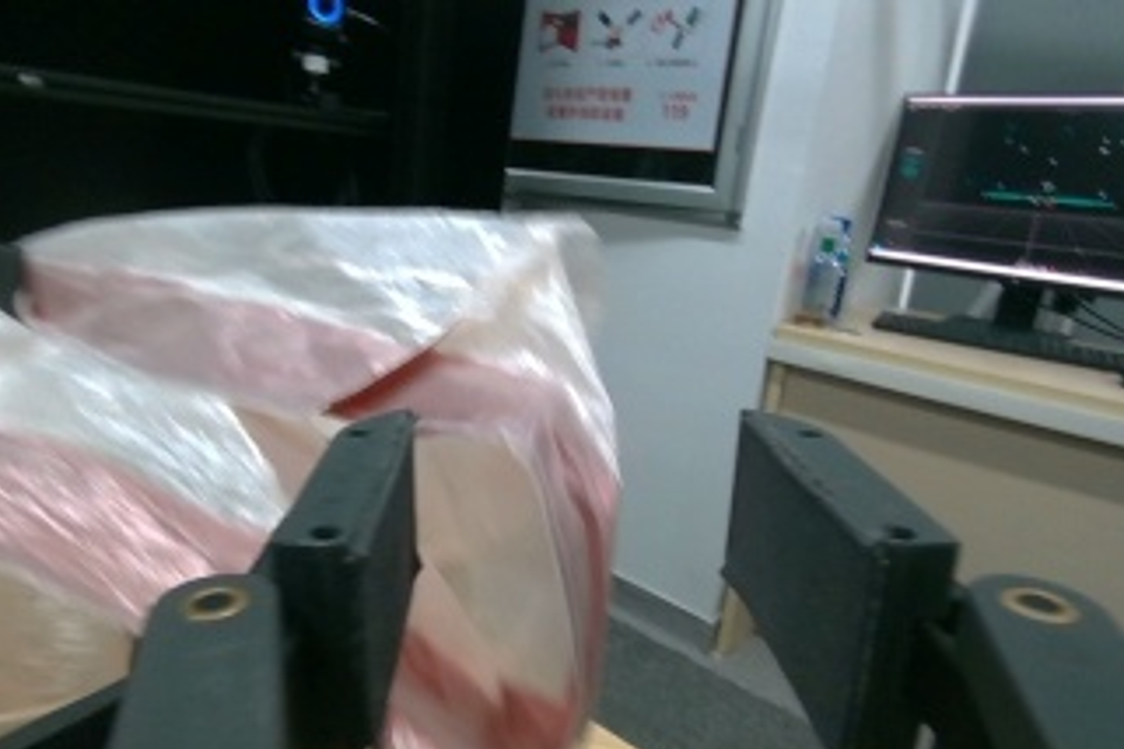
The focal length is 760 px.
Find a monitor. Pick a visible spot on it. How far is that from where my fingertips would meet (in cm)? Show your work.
Where the fingertips would meet: at (568, 464), depth: about 11.2 cm
Monitor: at (1076, 194), depth: about 141.6 cm
Forward = object depth - fingertip depth = 141.6 - 11.2 = 130.4 cm
Right of the fingertips: about 105.7 cm
Down from the fingertips: about -42.9 cm
Distance = sqrt(forward^2 + right^2 + down^2) = sqrt(130.4^2 + 105.7^2 + (-42.9)^2) = 173.3 cm
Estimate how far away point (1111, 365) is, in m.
1.308
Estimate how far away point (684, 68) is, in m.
1.434
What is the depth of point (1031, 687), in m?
0.055
